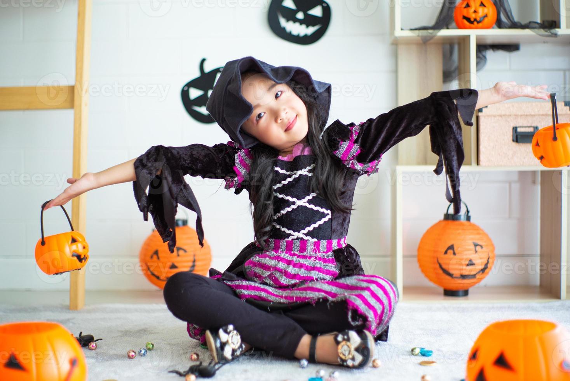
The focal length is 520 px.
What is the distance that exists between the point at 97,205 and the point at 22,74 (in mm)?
605

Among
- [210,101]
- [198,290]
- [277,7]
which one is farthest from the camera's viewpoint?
[277,7]

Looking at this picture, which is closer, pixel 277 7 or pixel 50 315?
pixel 50 315

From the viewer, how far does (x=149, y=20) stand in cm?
208

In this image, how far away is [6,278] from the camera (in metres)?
2.12

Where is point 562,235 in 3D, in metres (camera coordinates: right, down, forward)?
(0.96, 0.15, 1.79)

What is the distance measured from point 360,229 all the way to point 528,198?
67 cm

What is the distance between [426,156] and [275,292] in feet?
3.45

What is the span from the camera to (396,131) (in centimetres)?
125

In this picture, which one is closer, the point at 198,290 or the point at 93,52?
the point at 198,290

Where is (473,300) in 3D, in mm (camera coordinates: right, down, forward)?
(653, 379, 1795)

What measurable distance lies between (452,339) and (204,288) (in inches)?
25.1

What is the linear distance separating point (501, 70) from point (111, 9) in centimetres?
156

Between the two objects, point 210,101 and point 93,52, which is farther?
point 93,52

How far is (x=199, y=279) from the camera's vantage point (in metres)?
1.20

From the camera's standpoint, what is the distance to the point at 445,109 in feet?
3.91

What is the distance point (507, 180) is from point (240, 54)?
3.83 feet

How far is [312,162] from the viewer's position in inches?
51.9

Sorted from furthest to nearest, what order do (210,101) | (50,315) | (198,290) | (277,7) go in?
(277,7) → (50,315) → (210,101) → (198,290)

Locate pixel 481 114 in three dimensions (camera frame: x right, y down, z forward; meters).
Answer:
(0.68, -0.26, 1.79)

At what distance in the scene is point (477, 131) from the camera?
1813mm

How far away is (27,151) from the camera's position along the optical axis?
6.91 feet

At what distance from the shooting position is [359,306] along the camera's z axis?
111 cm
